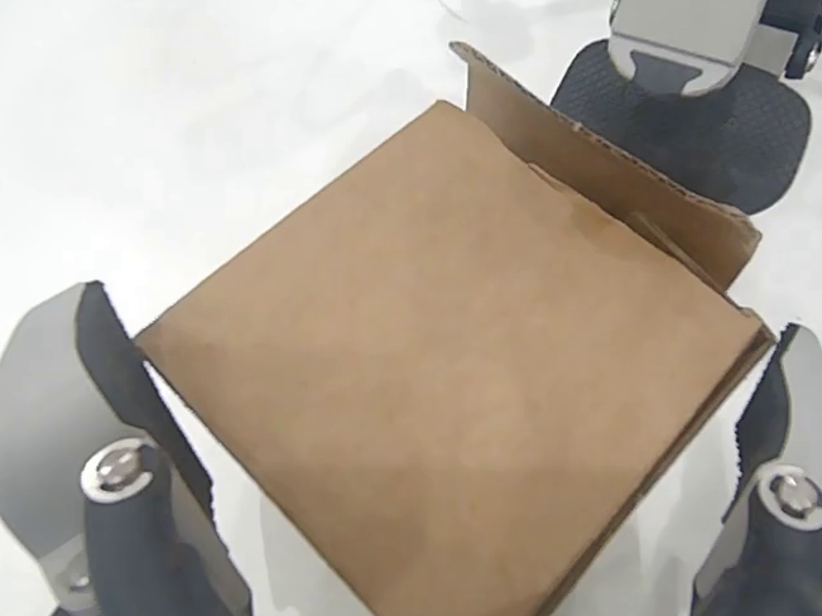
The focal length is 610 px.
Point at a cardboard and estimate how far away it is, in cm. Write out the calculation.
Pixel: (465, 352)
Edges: (297, 525), (668, 182)
Size in pixels = √((668 − 297)² + (525 − 182)²) = 505 px
Actual size ≈ 9.2 cm
Distance from the camera = focal length × actual size / size in pixels = 610 × 9.2 / 505 = 11.1 cm
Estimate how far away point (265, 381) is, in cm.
10.2
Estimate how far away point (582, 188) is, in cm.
12.1
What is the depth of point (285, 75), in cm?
25.1
